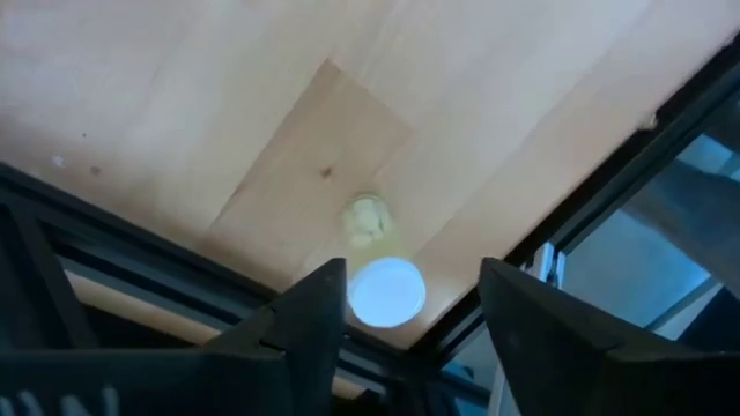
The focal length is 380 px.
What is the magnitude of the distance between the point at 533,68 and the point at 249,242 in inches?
5.98

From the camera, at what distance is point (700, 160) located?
192 millimetres

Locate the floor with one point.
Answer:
[682, 231]

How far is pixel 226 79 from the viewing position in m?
0.14

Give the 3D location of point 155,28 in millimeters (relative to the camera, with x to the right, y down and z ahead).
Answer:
(-78, -66, 132)

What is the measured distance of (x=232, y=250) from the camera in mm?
182

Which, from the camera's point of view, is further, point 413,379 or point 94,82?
point 413,379

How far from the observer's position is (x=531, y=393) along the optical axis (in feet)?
0.23

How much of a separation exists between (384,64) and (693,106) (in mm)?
155

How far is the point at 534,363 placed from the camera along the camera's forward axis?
70 mm

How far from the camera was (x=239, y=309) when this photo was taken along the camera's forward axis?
0.578 feet

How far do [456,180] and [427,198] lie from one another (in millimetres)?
16

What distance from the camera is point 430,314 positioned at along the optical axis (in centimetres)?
22.4

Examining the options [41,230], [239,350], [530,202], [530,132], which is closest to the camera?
[239,350]

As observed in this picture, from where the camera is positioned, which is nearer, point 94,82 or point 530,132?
point 94,82

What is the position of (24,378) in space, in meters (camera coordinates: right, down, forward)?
(-0.032, 0.016, 0.035)

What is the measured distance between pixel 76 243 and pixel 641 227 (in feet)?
0.91

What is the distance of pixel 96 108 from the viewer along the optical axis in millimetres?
142
